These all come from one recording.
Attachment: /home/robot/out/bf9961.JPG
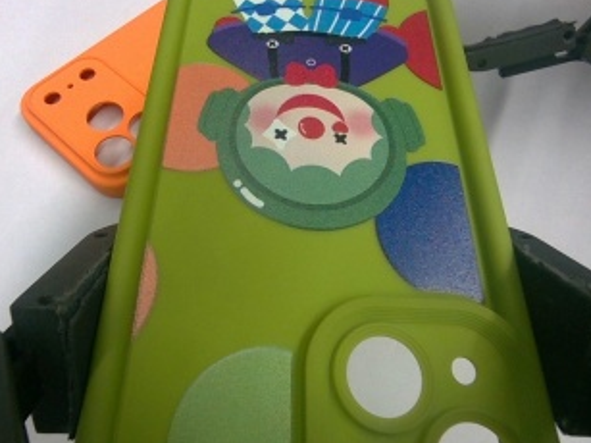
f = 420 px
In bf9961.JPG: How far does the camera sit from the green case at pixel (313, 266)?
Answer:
7 cm
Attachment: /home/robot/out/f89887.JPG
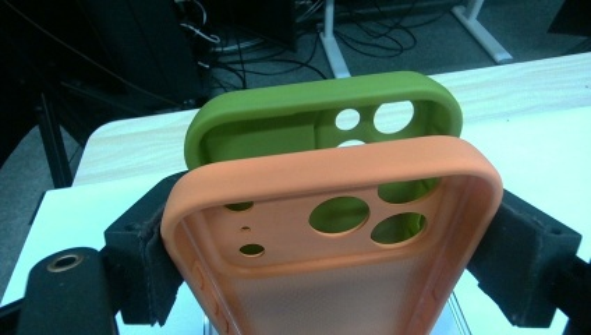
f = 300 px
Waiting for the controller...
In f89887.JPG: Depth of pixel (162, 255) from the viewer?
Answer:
7 cm
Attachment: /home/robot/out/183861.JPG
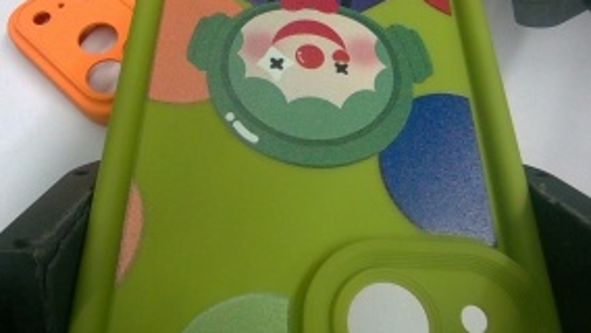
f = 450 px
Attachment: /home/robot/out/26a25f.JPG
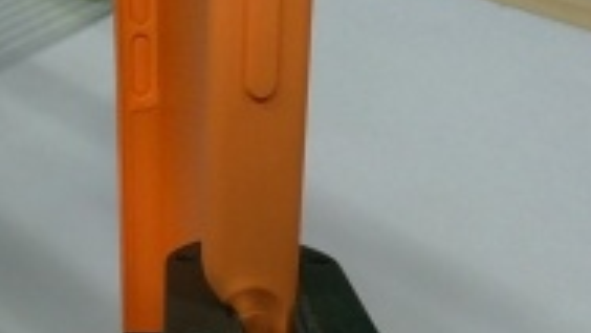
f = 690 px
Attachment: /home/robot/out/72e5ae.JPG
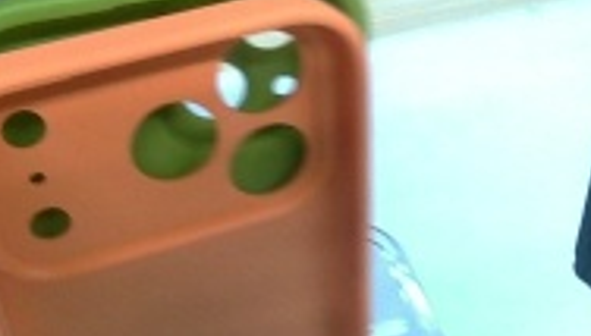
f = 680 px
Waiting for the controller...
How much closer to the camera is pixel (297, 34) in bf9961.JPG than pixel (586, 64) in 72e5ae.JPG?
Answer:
23 cm
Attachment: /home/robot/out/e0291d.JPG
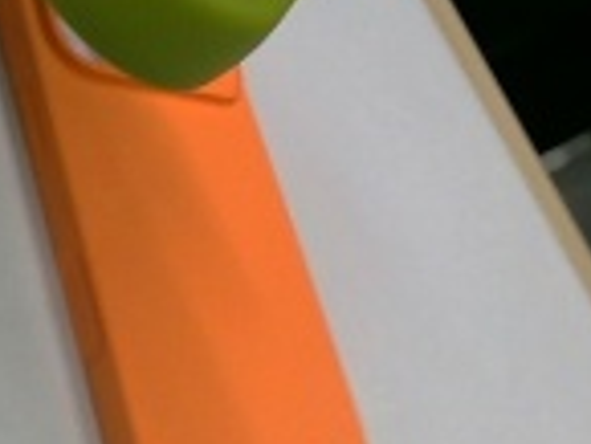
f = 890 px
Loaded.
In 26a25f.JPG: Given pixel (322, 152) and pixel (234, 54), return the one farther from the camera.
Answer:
pixel (322, 152)
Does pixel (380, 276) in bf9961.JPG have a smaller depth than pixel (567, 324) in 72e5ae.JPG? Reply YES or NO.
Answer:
YES
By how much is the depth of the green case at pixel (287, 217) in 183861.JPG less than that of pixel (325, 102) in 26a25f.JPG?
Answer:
24 cm
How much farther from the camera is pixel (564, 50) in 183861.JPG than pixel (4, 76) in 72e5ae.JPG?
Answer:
14 cm
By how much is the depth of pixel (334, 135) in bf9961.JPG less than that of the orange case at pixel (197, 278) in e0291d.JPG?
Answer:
12 cm
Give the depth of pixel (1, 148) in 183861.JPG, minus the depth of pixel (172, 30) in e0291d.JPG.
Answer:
8 cm
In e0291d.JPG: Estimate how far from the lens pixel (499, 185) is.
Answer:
40 cm
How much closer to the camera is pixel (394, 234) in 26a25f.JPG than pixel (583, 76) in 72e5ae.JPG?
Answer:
6 cm
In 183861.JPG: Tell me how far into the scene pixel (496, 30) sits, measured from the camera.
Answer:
23 cm
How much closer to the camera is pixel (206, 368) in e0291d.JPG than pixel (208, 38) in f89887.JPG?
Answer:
116 cm
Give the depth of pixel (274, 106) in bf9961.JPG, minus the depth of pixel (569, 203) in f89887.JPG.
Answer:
-14 cm
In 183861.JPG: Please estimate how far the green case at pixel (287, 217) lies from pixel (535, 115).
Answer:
19 cm
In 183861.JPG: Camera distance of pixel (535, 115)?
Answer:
21 cm
